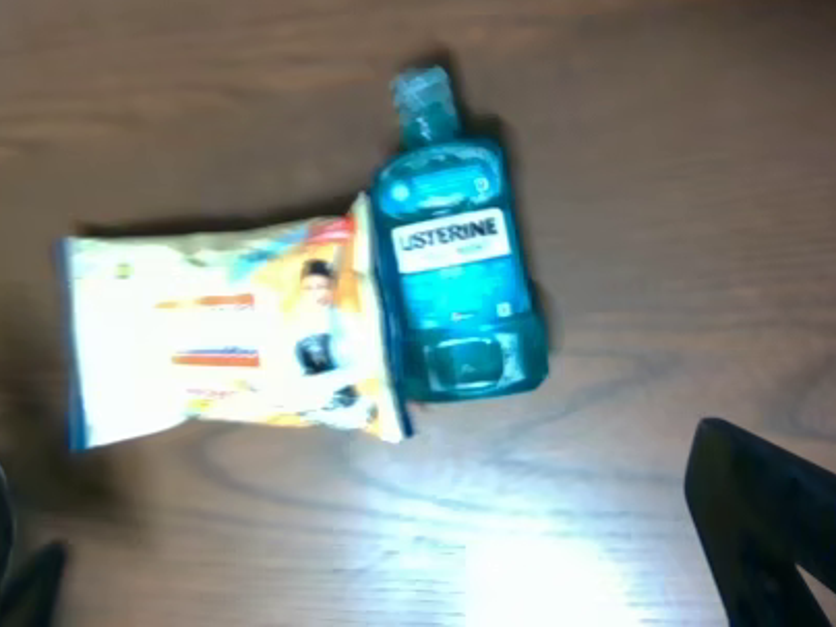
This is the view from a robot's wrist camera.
Query: Compared with the jaws, is the Listerine bottle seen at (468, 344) on the left or the right?
Result: right
Query: Compared with the jaws, is the packet seen at (224, 319) on the left or the right?
Result: left
Query: fingertips to the Listerine bottle, forward component along the gripper's axis only? Report lengths in meters. A rough figure will do.
Result: 0.22 m
